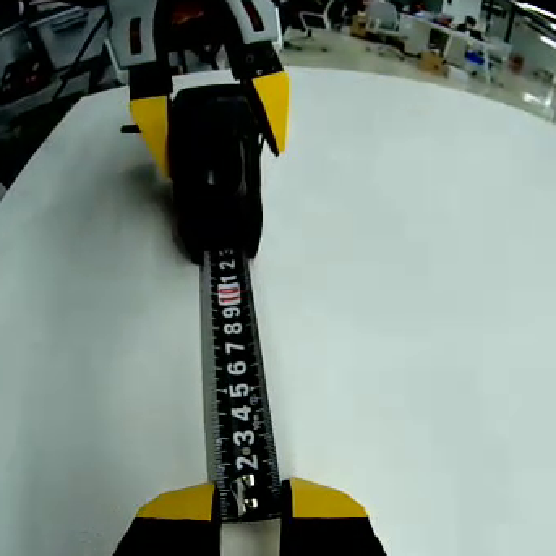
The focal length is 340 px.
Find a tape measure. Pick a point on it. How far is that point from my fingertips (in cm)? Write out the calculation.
Where the fingertips would meet: pixel (264, 470), depth ≈ 12.5 cm
Tape measure: pixel (243, 464), depth ≈ 11.6 cm
Ahead = object depth − fingertip depth = 11.6 − 12.5 = -0.9 cm
Right of the fingertips ≈ -0.8 cm
Down from the fingertips ≈ -0.7 cm
Total distance = √(ahead² + right² + down²) = √((-0.9)² + (-0.8)² + (-0.7)²) = 1.4 cm
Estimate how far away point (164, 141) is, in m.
0.172
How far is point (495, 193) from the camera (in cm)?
24.7
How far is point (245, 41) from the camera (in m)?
0.148
